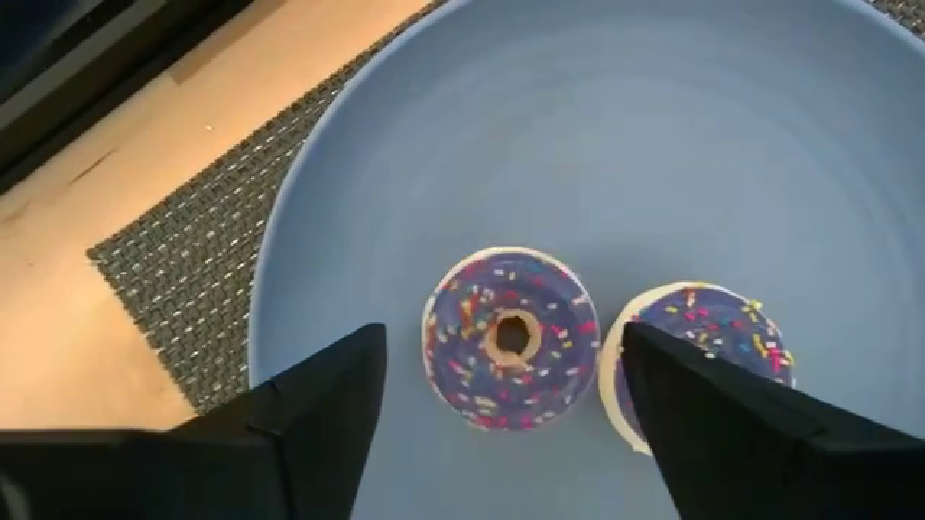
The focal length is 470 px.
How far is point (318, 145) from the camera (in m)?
0.115
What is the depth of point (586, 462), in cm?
13.0
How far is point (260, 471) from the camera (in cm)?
5.4
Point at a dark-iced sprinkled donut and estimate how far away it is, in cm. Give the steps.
Position in the image: (509, 387)
Edges: (422, 338), (599, 338)
Size in pixels = 599 - 422 = 177 px
Actual size ~ 4.5 cm
Depth = focal length * actual size / size in pixels = 470 * 4.5 / 177 = 11.9 cm
